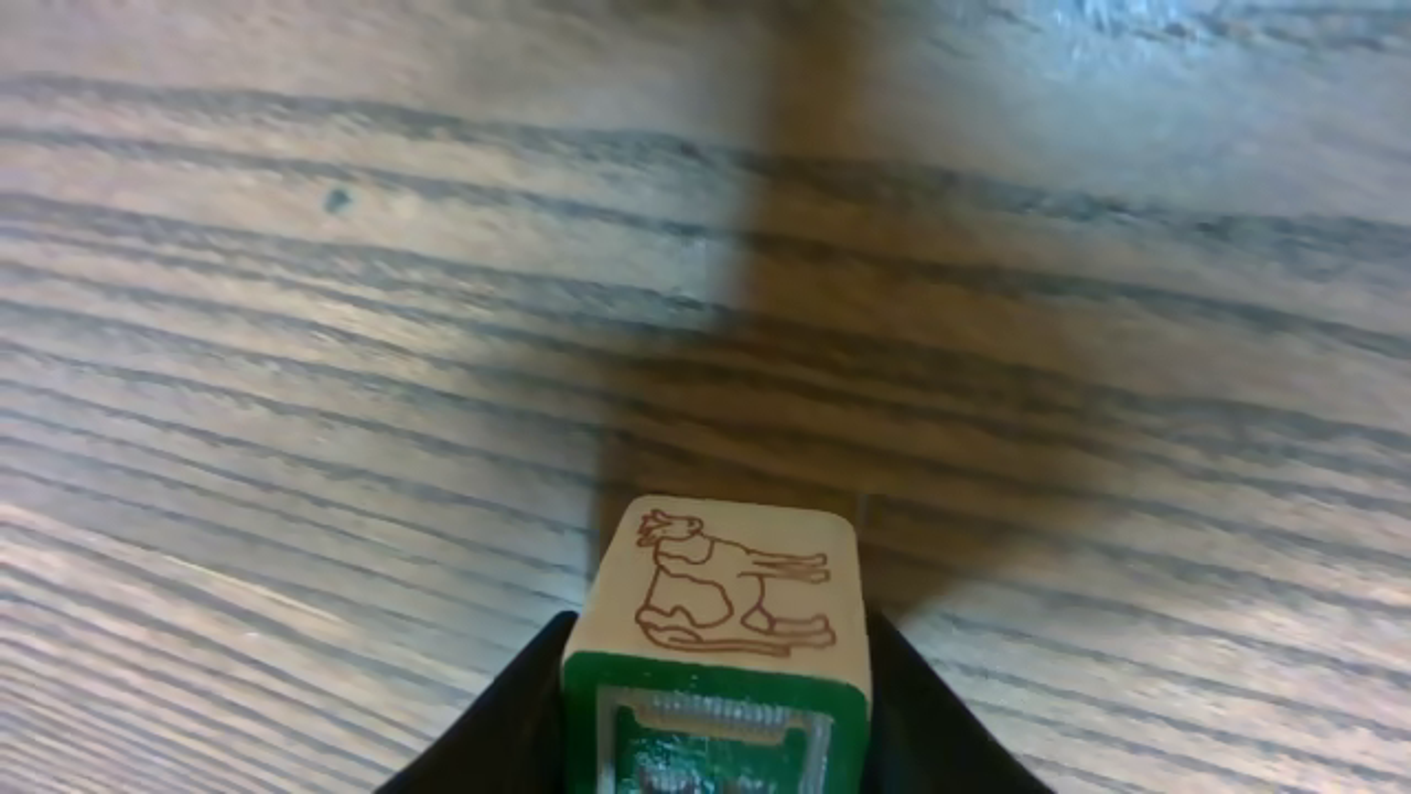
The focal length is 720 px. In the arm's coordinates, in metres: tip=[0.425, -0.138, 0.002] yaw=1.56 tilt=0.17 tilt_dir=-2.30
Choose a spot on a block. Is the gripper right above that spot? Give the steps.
Block: pixel (717, 676)
Going straight down, the gripper lands at: (701, 651)
Offset right in the image ≈ 0.005 m
Offset up in the image ≈ 0.014 m (measured parallel to the ground, though from here the point appears below the landing spot)
Image right, in the arm's axes = (cos(yaw), sin(yaw)) = (cos(1.56), sin(1.56)) = (0.011, 1.000)
Image up, in the arm's axes = (-sin(yaw), cos(yaw)) = (-1.000, 0.011)
Move = offset right × image right + offset up × image up = 0.005 × (0.011, 1.000) + 0.014 × (-1.000, 0.011) = (-0.014, 0.005) m
New position = tip + move = (0.425, -0.138) + (-0.014, 0.005) = (0.411, -0.133) m
Distance to move = √((-0.014)² + 0.005²) = 0.015 m
Lined up (within 0.02 m)? 0.015 < 0.02, so yes
